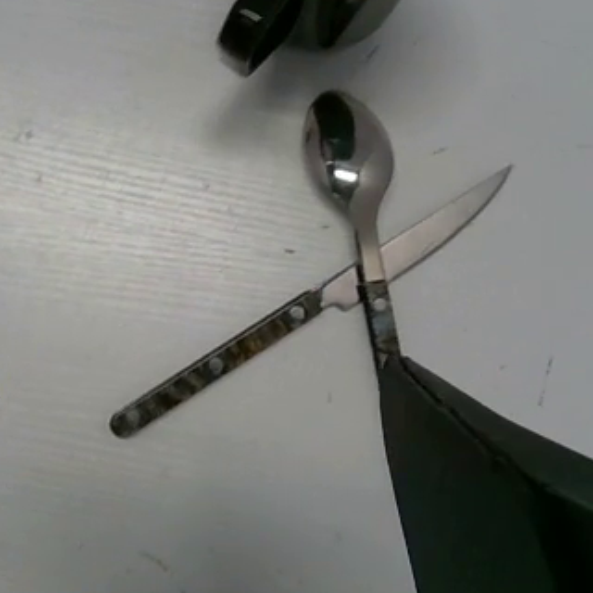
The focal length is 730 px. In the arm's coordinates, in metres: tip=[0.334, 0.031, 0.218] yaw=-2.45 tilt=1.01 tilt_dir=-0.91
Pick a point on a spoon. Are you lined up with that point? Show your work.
Spoon: at (349, 149)
Going straight down, the gripper lands at: (182, 377)
Offset right in the picture: about 0.080 m
Offset up in the picture: about 0.112 m
Picture right, in the arm's axes = (cos(yaw), sin(yaw)) = (cos(-2.45), sin(-2.45)) = (-0.770, -0.638)
Picture up, in the arm's axes = (-sin(yaw), cos(yaw)) = (0.638, -0.770)
Move = offset right * picture right + offset up * picture up = 0.080 * (-0.770, -0.638) + 0.112 * (0.638, -0.770) = (0.010, -0.137) m
New position = tip + move = (0.334, 0.031) + (0.010, -0.137) = (0.344, -0.106) m
Distance to move = sqrt(0.010^2 + (-0.137)^2) = 0.137 m
Lined up (within 0.02 m)? 0.137 >= 0.02, so no
